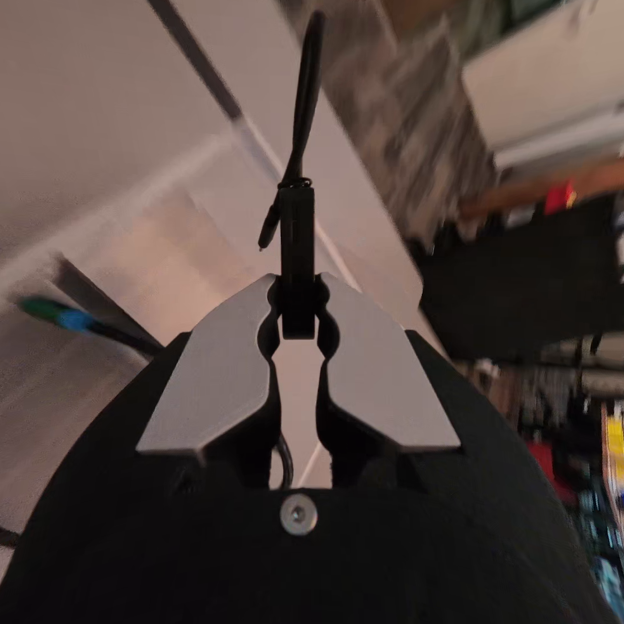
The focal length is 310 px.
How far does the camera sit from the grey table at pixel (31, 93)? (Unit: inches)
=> 7.9 inches.
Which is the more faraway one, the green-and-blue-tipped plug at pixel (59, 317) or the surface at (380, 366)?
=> The green-and-blue-tipped plug at pixel (59, 317).
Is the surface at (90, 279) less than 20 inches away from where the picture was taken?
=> Yes.
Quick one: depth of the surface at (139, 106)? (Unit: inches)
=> 9.8 inches.
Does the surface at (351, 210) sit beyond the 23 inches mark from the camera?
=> No.
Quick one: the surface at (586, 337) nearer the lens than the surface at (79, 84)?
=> No.
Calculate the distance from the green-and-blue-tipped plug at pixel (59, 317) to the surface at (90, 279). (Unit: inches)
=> 3.4 inches.
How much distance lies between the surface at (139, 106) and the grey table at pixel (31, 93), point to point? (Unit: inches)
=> 2.8 inches.
